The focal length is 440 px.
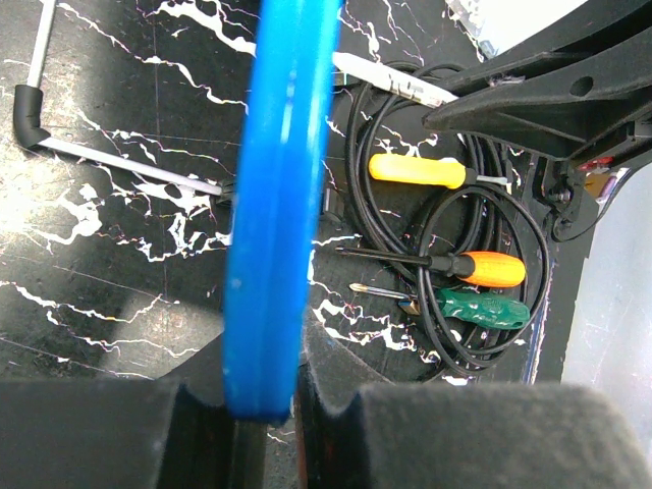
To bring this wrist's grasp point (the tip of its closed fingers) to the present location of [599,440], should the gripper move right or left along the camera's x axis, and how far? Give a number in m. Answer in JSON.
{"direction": "right", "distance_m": 0.036}

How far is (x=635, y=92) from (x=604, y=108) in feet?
0.064

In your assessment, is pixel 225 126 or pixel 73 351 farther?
pixel 225 126

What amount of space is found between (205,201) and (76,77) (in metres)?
0.085

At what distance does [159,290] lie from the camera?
0.719 feet

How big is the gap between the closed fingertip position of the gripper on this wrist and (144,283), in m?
0.101

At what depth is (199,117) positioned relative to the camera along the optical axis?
9.25 inches

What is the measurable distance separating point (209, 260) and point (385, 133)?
158 mm

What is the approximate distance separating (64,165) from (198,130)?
0.070m

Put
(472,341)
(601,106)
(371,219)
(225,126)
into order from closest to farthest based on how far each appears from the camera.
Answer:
(601,106), (225,126), (371,219), (472,341)

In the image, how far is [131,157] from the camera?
21.3 centimetres

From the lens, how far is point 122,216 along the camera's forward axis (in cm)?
20.9

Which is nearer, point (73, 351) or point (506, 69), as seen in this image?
point (73, 351)

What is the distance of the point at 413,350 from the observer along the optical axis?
0.326 meters

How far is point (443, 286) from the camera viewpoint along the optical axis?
1.092ft

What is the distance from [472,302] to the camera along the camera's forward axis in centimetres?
32.6

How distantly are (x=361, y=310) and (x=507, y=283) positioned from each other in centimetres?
12.1

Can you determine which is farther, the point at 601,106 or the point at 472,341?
the point at 472,341

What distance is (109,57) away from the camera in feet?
0.681

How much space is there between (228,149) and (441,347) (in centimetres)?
19.6

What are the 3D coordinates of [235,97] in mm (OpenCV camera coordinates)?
(-52, -84, 248)

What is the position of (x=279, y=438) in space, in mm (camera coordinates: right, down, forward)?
(-28, 115, 258)

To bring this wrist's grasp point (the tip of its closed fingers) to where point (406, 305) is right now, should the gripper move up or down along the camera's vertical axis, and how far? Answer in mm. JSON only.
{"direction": "down", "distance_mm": 23}

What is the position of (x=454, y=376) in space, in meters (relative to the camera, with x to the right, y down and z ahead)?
(0.099, 0.102, 0.350)

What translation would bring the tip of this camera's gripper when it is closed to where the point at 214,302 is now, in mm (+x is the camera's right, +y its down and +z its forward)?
(-45, 12, 88)

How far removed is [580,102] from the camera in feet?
0.699

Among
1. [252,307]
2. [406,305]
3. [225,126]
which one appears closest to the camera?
[252,307]
